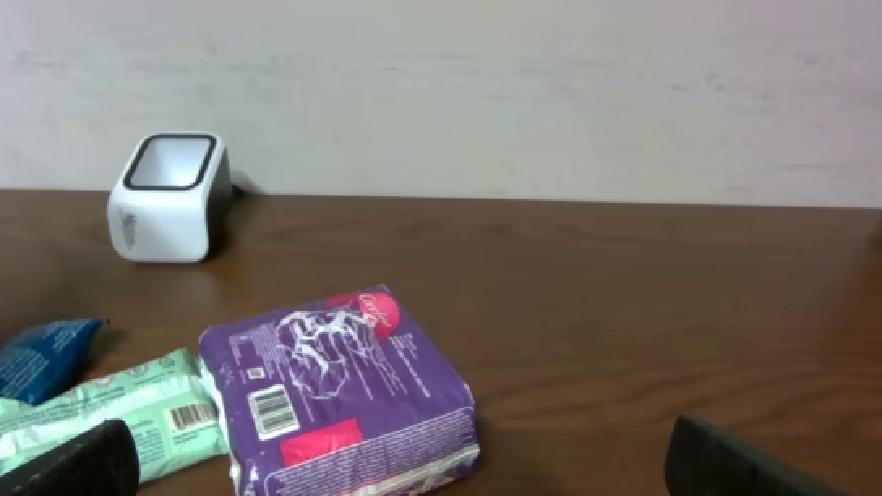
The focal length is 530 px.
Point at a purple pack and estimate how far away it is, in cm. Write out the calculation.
Position in the image: (346, 399)
Edges: (231, 441), (462, 382)
Apparent size = sqrt((462 - 231)^2 + (441 - 382)^2) = 238 px
Real size: about 11.6 cm
Depth = focal length * real size / apparent size = 530 * 11.6 / 238 = 25.8 cm
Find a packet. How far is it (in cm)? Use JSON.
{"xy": [151, 394], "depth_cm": 29.1}
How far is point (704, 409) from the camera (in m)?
0.333
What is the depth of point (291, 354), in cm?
28.0
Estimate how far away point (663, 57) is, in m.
0.535
